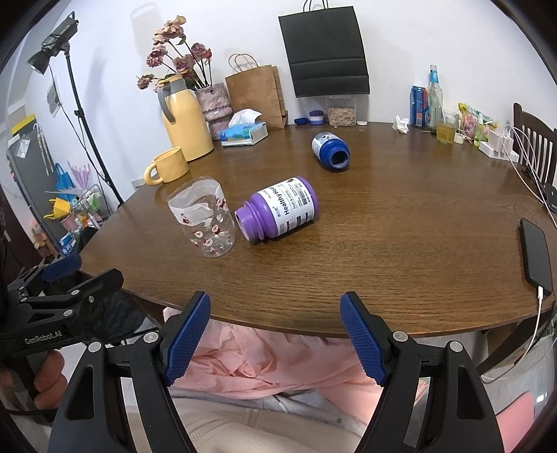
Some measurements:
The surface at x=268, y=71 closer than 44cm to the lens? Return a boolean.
false

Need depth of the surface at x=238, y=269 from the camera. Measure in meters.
0.264m

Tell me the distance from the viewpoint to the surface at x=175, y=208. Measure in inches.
9.0in

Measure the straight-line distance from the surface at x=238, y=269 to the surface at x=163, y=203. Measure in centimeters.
32.2cm

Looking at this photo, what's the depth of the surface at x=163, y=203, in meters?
0.461m

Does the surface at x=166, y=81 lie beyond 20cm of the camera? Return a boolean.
true

